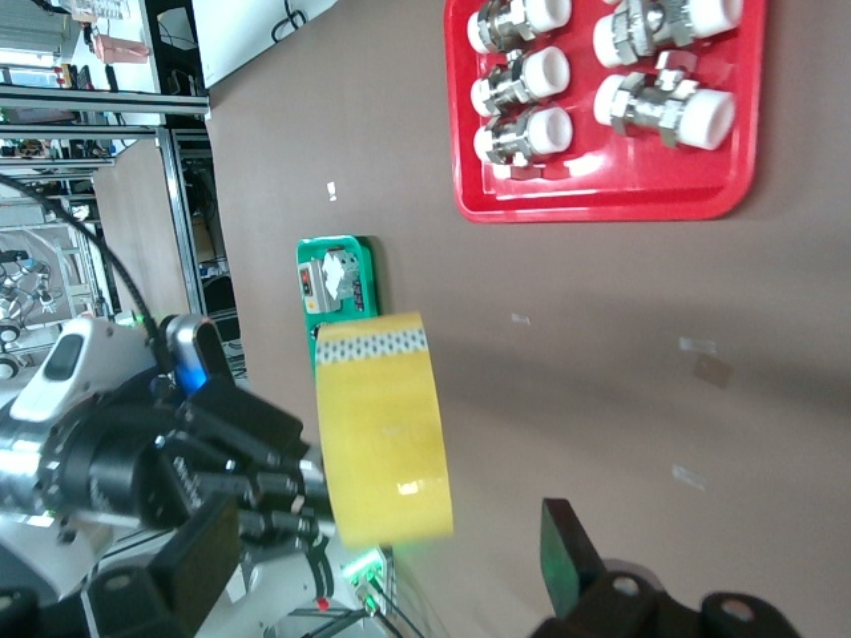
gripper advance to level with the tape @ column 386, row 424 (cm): 5.3
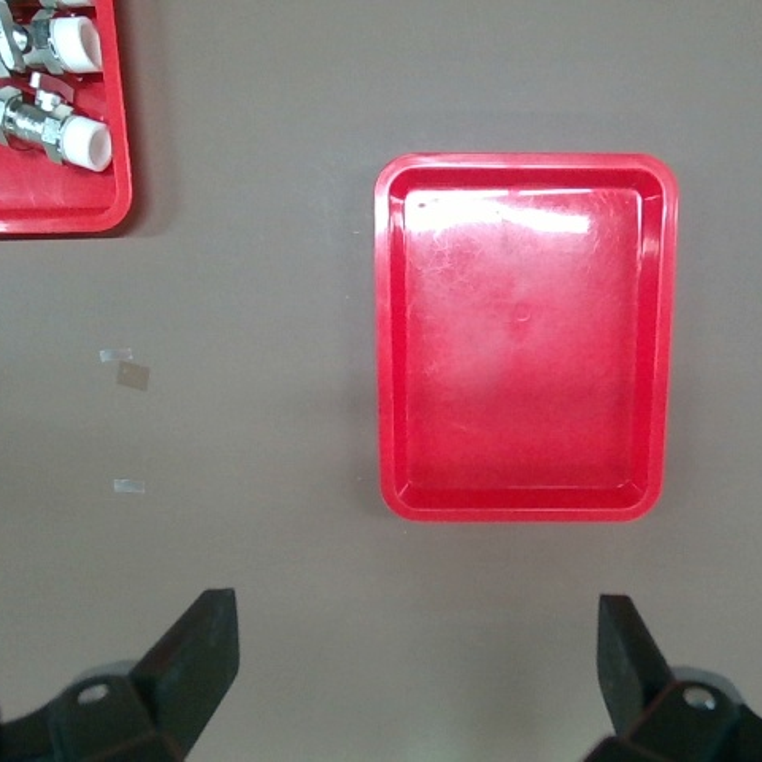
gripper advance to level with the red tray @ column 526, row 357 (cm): 42.7
